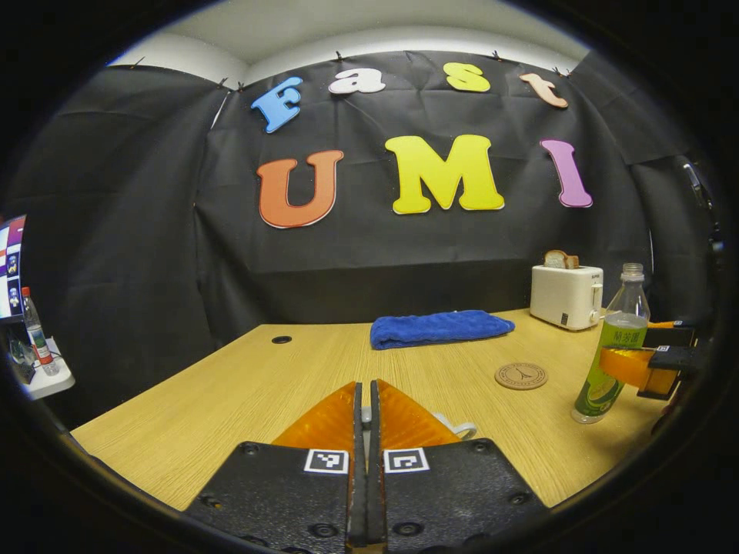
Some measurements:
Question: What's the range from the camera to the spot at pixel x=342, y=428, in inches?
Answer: 3.5 inches.

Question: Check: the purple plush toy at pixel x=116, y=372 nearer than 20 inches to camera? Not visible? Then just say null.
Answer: null

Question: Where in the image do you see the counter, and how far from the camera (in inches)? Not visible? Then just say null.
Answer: x=217, y=392, 11.6 inches

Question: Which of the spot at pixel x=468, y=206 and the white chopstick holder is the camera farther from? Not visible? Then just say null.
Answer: null

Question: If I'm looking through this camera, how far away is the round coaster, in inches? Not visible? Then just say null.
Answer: 11.5 inches.

